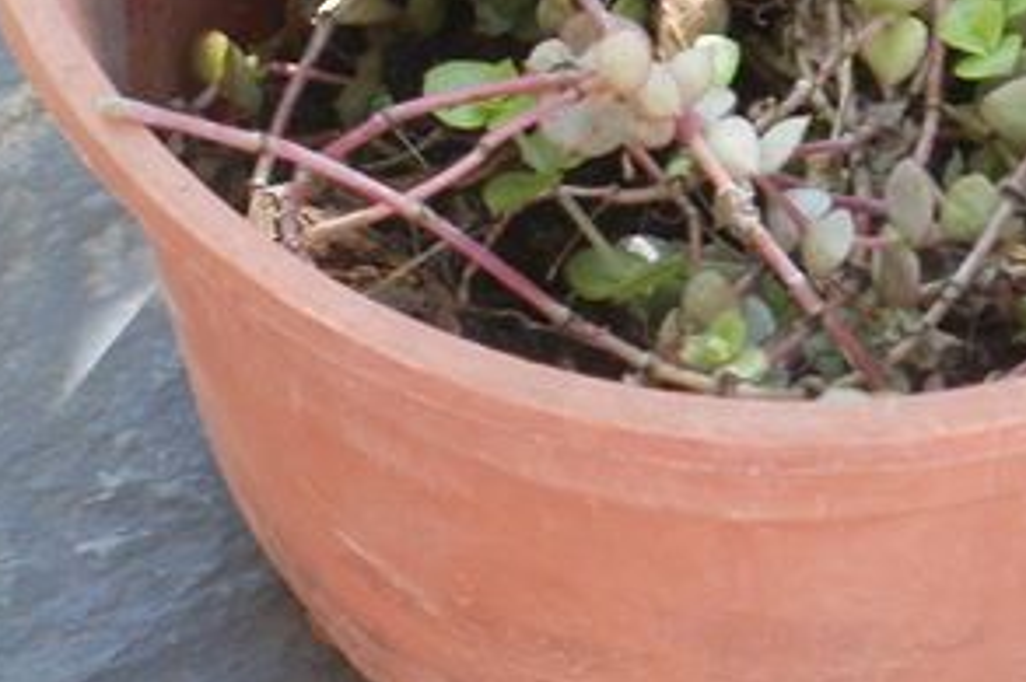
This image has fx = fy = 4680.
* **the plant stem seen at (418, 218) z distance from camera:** 48.4 cm
